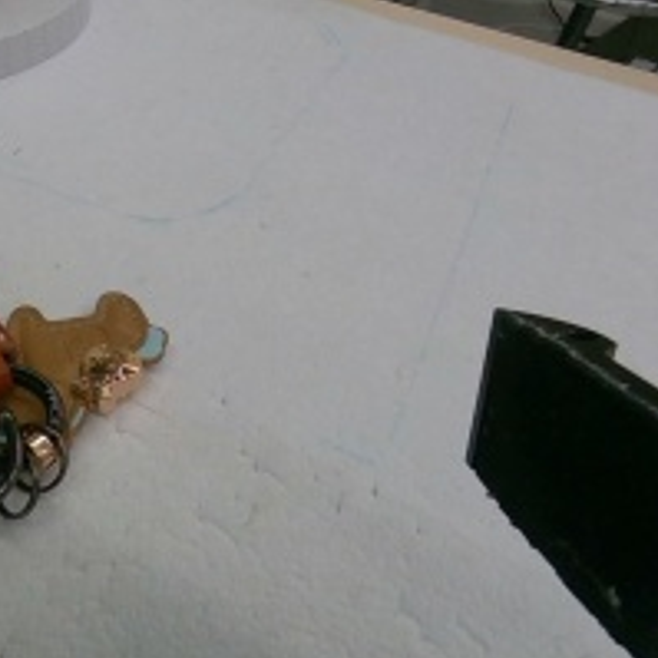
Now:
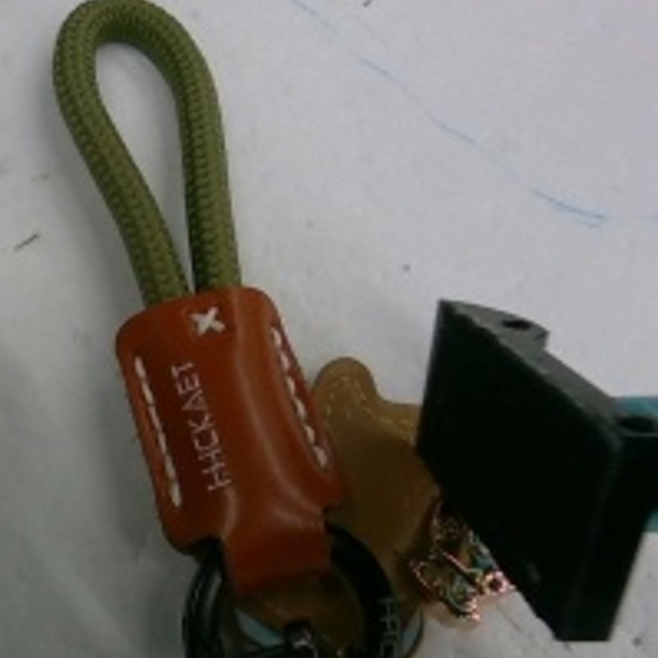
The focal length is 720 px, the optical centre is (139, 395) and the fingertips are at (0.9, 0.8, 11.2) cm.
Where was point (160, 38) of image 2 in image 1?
out of view
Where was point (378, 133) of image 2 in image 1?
[32, 210]
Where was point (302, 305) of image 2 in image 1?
out of view
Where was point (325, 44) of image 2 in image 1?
out of view
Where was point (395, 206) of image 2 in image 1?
[46, 240]
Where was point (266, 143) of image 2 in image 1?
out of view
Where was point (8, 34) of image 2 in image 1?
out of view
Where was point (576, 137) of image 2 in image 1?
[148, 187]
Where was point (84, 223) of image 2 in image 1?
out of view
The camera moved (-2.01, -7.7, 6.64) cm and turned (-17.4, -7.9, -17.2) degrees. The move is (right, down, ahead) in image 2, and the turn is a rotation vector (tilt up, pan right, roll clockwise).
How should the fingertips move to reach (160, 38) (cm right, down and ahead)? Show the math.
Match in image 1: out of view, so can't triangulate
Estimated depth ≈ 12.9 cm
Right of the camera = (x − centre x) × depth ÷ focal length = (160 − 139) × 12.9 ÷ 720 = 0.4 cm
Down from the camera = (y − centre y) × depth ÷ focal length = (38 − 395) × 12.9 ÷ 720 = -6.4 cm
Offset = (right, down, depth) − fingertips = (0.4, -6.4, 12.9) − (0.9, 0.8, 11.2) = (-0.5, -7.2, 1.7) cm
Between the fingers? no
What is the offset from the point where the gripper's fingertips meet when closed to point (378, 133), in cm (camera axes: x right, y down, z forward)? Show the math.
Match in image 1: (32, 210)
Lens distortion: small
Corrected for the turn = (32, 210) rotated by (17.4, 7.9, 17.2) degrees = (227, -59)
Disparity in y = -59 − 133 = -192 px
Pixels from centre = -59 − 395 = -454 px
Depth = (focal length × move down − pixels from centre × move ahead) ÷ disparity = (720 × (-7.7) − (-454) × 6.64) ÷ (-192) = (-5544 − (-3014.56)) ÷ (-192) = -2529.44 ÷ (-192) = 13.2 cm
Right of the camera = (x − centre x) × depth ÷ focal length = (378 − 139) × 13.2 ÷ 720 = 4.4 cm
Down from the camera = (y − centre y) × depth ÷ focal length = (133 − 395) × 13.2 ÷ 720 = -4.8 cm
Offset = (right, down, depth) − fingertips = (4.4, -4.8, 13.2) − (0.9, 0.8, 11.2) = (3.5, -5.6, 2.0) cm
Between the fingers? no
